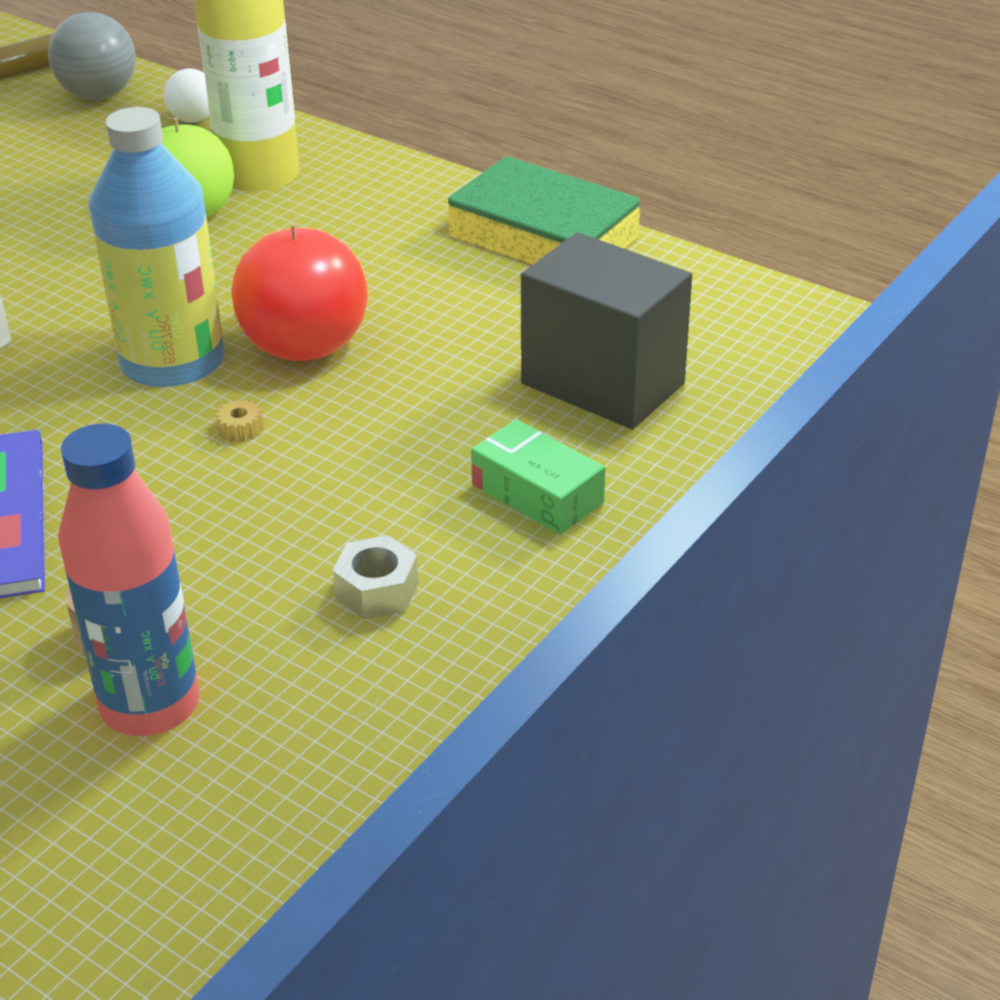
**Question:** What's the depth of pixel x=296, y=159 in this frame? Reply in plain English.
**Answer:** Somewhere near 1227 mm.

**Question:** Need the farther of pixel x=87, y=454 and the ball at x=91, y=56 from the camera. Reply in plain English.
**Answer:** I think the ball at x=91, y=56.

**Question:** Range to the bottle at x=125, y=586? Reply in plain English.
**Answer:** About 746 mm from the camera.

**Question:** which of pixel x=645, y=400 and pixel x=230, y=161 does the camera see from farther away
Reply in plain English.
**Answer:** The more distant is pixel x=230, y=161.

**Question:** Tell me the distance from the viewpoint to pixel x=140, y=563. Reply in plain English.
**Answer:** Around 743 mm.

